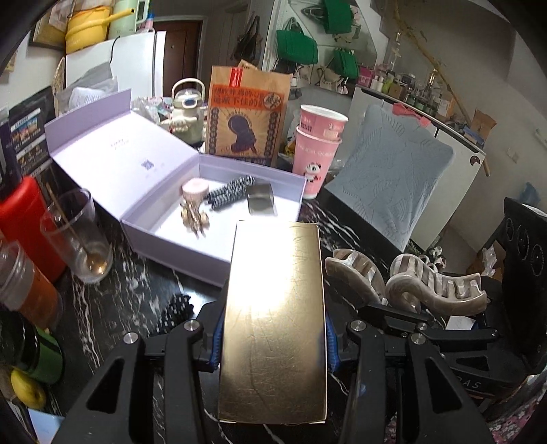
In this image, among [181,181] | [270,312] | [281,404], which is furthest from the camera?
[181,181]

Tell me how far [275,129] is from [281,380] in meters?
0.414

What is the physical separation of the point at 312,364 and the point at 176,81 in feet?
13.677

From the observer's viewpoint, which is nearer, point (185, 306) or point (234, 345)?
point (234, 345)

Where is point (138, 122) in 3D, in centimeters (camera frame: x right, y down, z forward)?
(-28.5, -23.1, 33.4)

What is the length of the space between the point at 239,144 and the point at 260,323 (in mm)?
387

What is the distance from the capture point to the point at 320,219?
386 mm

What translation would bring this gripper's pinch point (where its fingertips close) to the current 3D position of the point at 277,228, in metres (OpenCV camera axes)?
(0.003, -0.036, -0.021)

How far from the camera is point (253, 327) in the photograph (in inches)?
3.21

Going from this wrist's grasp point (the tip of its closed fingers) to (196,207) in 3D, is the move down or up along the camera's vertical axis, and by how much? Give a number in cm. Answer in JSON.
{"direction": "up", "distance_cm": 7.1}

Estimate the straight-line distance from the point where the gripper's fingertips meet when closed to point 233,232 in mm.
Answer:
208

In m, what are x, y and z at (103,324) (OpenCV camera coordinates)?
(-0.212, 0.118, 0.179)

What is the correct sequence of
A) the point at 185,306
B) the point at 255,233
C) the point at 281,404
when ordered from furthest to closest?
the point at 185,306
the point at 255,233
the point at 281,404

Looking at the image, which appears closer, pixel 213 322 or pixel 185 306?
pixel 213 322

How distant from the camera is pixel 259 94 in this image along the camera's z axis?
332mm

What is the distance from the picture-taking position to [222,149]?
39.8 centimetres

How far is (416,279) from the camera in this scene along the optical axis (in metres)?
0.105

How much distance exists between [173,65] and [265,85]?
3.786 m

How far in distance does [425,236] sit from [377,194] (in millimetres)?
987

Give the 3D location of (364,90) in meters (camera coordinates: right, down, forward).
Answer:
(0.763, -1.175, 1.338)

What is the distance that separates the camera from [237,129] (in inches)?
14.86

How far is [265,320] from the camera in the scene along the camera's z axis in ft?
0.274

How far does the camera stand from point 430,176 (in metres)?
0.664

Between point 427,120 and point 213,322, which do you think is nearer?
point 213,322

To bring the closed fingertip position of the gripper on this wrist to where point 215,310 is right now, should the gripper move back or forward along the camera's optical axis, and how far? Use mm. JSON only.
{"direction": "back", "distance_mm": 43}

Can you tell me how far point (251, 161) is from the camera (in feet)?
1.399

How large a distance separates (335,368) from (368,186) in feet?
2.930
